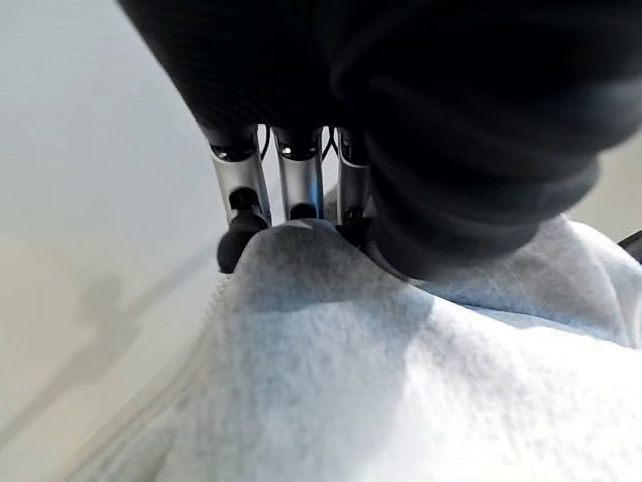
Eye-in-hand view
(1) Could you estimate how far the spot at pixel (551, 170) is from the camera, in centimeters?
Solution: Looks like 6.1 cm.
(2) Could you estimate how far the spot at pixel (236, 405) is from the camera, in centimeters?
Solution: Looks like 7.6 cm.
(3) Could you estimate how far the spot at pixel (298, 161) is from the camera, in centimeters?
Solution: Looks like 13.1 cm.
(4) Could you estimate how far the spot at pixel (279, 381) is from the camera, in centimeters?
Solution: Looks like 8.0 cm.
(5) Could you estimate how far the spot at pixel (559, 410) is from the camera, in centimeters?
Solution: Looks like 9.4 cm.
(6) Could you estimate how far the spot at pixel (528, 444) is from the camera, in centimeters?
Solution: Looks like 8.8 cm.
